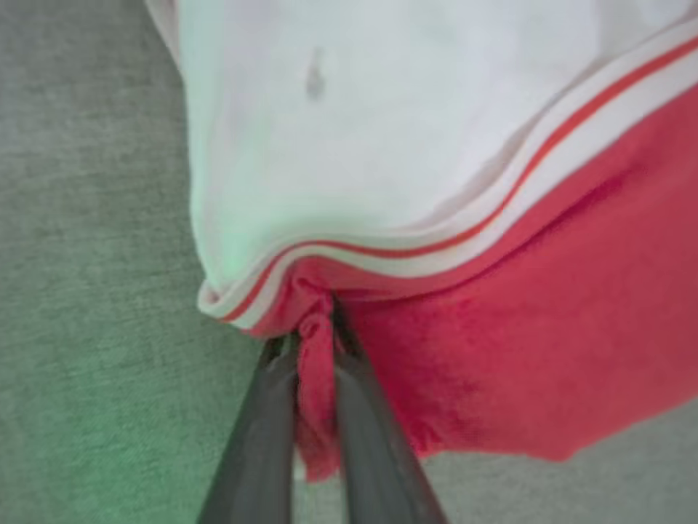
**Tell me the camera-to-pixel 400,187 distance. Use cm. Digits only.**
8.1

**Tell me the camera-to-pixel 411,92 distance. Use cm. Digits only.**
7.9

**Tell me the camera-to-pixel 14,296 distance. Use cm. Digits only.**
7.2

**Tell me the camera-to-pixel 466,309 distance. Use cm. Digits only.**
9.5

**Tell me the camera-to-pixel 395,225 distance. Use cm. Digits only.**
8.2

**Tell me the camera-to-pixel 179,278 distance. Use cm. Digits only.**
7.9

